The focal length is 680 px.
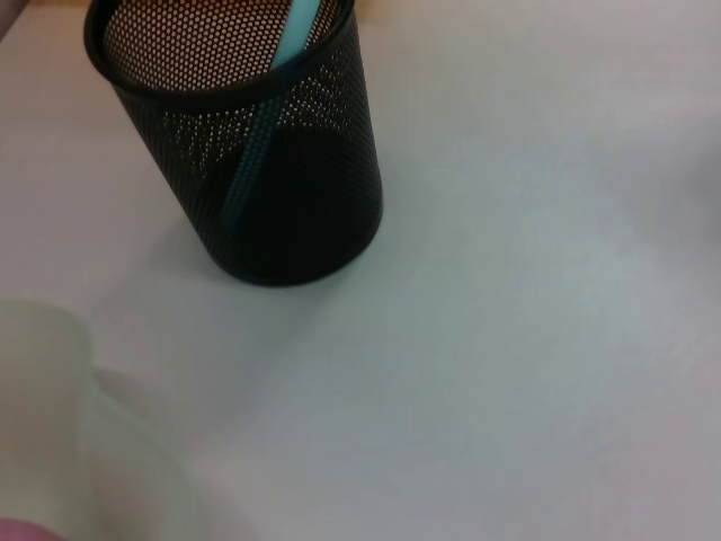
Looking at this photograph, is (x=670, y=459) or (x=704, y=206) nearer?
(x=670, y=459)

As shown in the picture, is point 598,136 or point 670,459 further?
point 598,136

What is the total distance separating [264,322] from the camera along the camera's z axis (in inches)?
10.33

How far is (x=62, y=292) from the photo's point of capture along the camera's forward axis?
28.4cm

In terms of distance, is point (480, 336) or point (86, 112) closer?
point (480, 336)

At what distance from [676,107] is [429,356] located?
15.2 cm

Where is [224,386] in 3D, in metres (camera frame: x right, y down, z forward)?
(-0.047, 0.041, 0.251)

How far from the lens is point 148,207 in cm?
30.1

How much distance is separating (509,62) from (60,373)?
230 millimetres

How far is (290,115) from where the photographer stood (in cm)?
20.1

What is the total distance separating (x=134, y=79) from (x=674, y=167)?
0.670 feet

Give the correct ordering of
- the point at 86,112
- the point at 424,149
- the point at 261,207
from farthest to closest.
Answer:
the point at 86,112 → the point at 424,149 → the point at 261,207

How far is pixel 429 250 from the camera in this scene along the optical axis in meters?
0.27

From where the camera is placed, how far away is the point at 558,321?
0.804ft

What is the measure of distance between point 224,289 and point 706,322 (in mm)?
176

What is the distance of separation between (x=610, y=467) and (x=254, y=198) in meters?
0.14

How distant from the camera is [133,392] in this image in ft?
0.84

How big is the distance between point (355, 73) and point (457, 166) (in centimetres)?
8.5

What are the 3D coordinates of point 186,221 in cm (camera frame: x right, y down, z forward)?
(-7.1, -2.2, 29.4)

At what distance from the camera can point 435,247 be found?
0.27 m

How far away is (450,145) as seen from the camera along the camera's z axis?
296 millimetres

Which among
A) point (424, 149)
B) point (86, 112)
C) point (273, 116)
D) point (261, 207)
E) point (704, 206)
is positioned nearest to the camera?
point (273, 116)

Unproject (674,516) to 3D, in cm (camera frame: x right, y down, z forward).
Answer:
(9.6, 7.3, 20.7)
